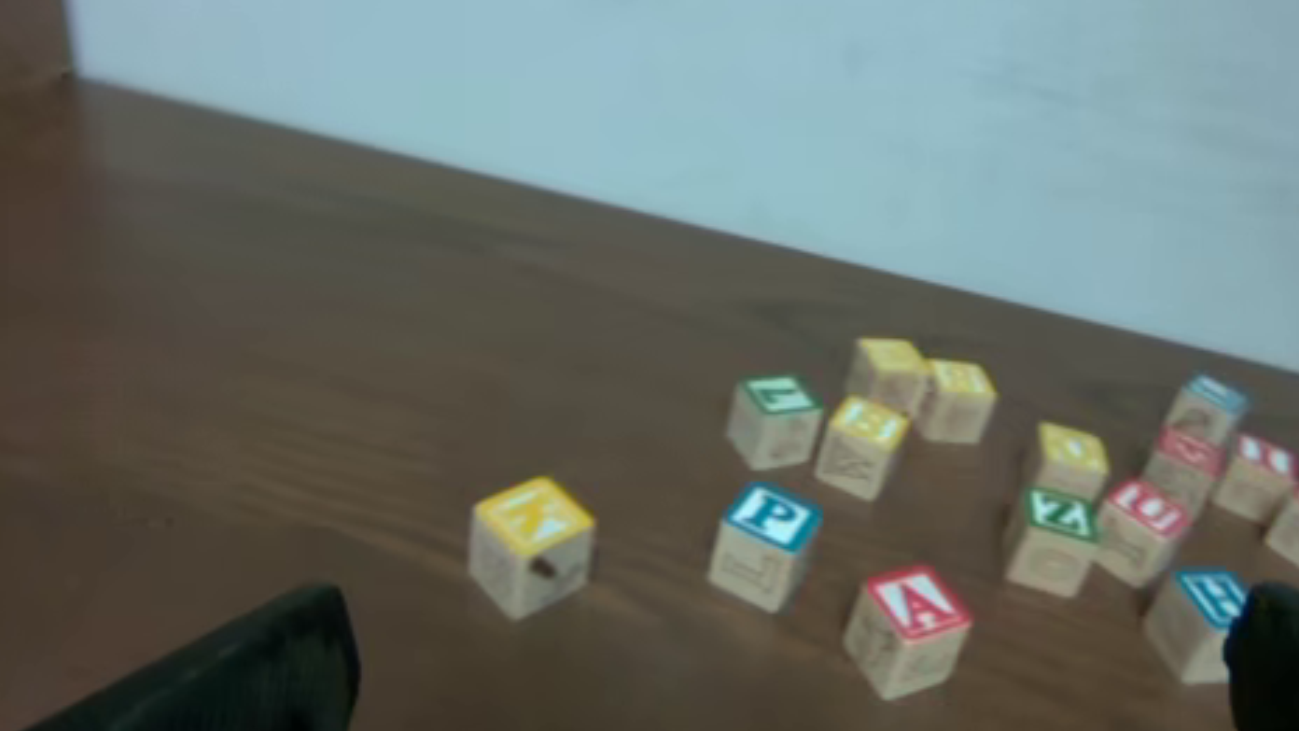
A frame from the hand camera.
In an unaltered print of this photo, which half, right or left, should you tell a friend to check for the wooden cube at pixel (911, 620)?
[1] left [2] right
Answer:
[2]
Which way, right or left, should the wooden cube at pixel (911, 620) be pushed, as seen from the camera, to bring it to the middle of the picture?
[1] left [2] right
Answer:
[1]
